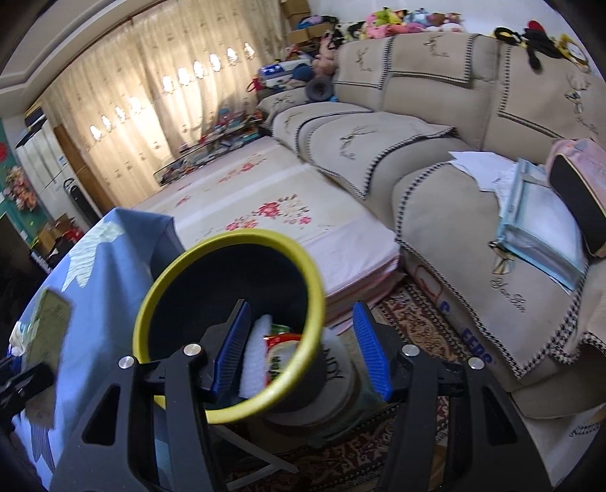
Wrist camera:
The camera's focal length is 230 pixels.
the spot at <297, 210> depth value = 43.4 in
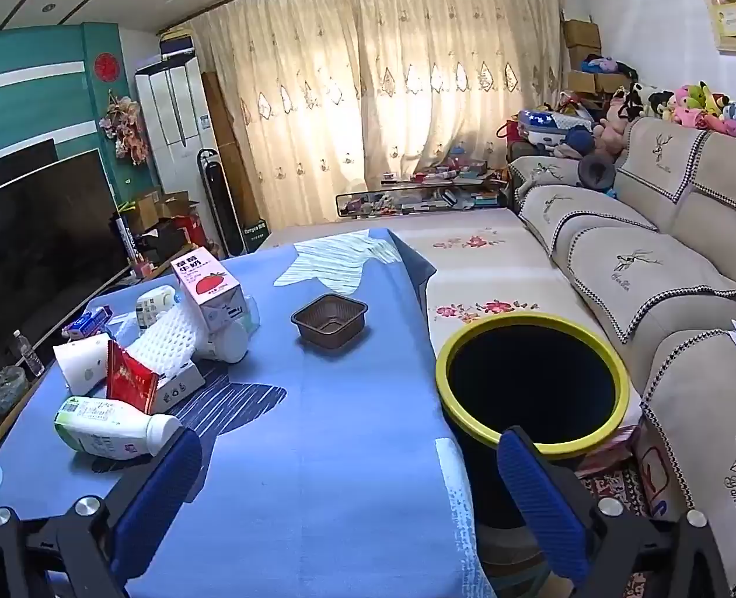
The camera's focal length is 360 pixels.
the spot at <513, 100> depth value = 93.4 in
